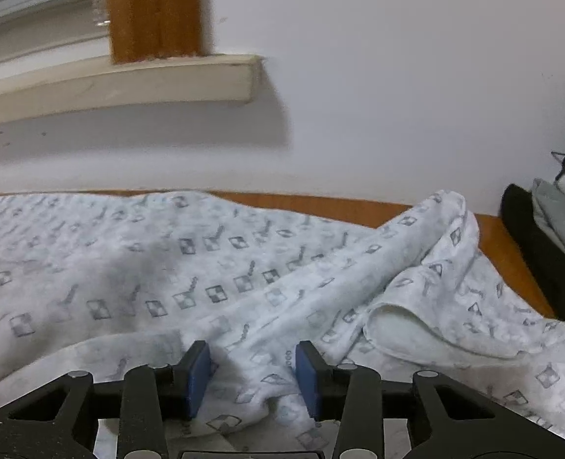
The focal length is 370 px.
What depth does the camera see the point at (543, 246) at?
9.3 in.
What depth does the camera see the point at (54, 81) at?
8.4 in.
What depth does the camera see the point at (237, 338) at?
5.5 in.
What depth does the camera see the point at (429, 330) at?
5.4 in.
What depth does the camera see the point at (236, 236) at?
8.0 in.
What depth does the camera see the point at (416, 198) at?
11.8 in.
